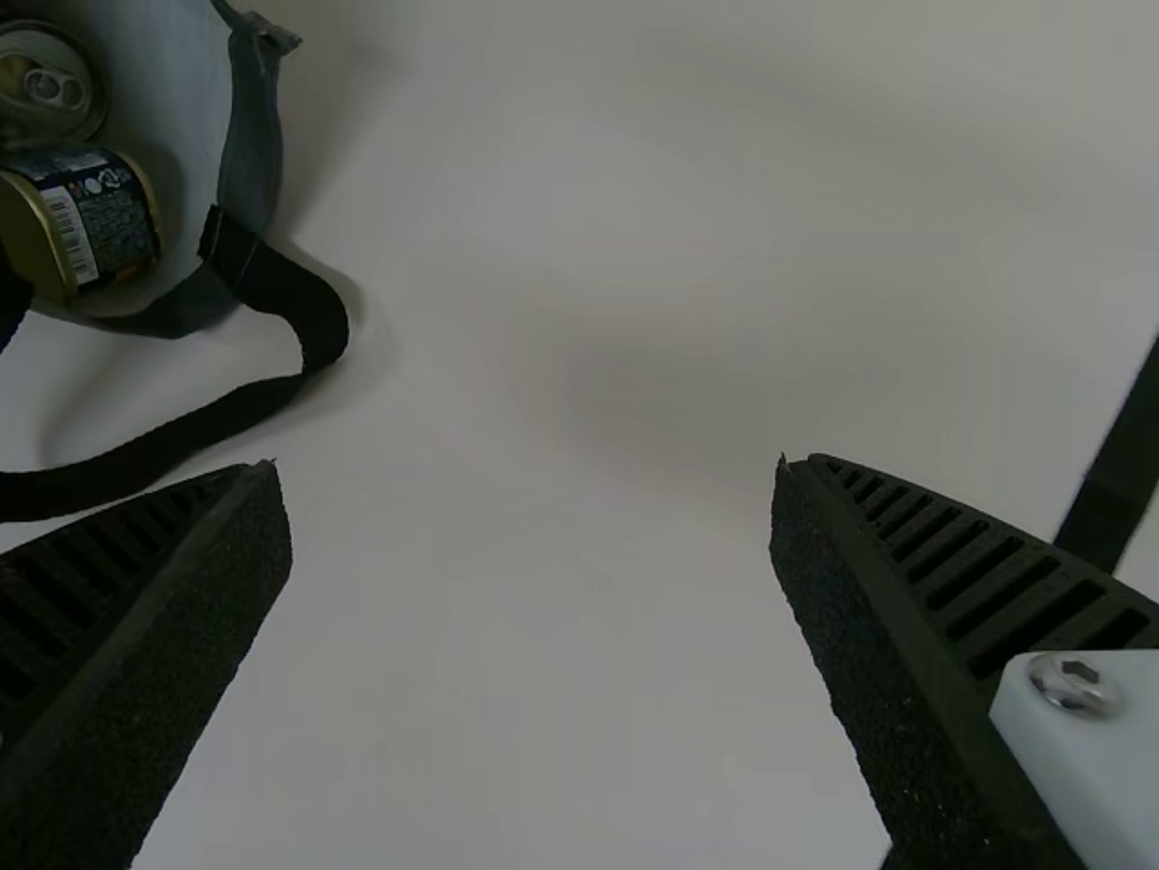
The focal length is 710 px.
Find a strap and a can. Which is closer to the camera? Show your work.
Strap: at (1116, 490), depth ~ 22.1 cm
Can: at (78, 207), depth ~ 26.6 cm
Comparison: 22.1 < 26.6
Closer: strap
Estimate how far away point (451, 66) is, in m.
0.316
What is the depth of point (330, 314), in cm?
28.3
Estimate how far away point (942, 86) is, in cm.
27.1
